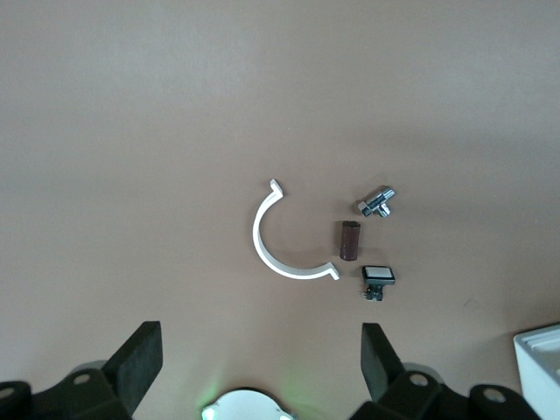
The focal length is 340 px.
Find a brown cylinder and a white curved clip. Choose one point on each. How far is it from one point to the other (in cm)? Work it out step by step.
Brown cylinder: at (351, 227), depth ≈ 54.0 cm
White curved clip: at (294, 273), depth ≈ 58.0 cm
Offset across the image ≈ 11.9 cm
Depth offset = 58.0 − 54.0 = 4.0 cm
Distance = √(offset across the image² + depth offset²) = √(11.9² + 4.0²) = 12.6 cm
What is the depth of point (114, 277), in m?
0.621
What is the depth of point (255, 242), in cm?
55.8
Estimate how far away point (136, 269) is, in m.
0.613
